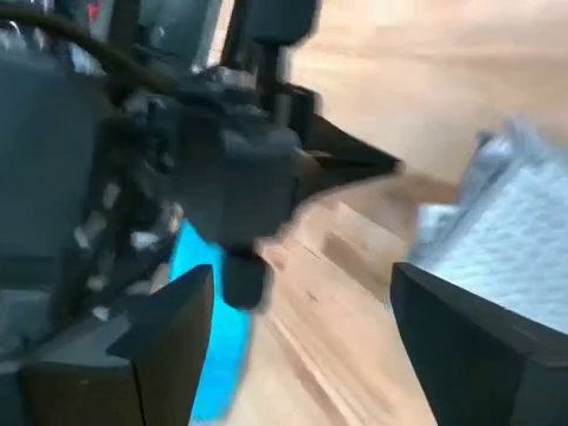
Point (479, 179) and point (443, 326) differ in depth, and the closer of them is point (443, 326).
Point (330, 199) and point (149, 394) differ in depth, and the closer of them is point (149, 394).
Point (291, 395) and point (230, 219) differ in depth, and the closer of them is point (230, 219).
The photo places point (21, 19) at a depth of 103 millimetres.
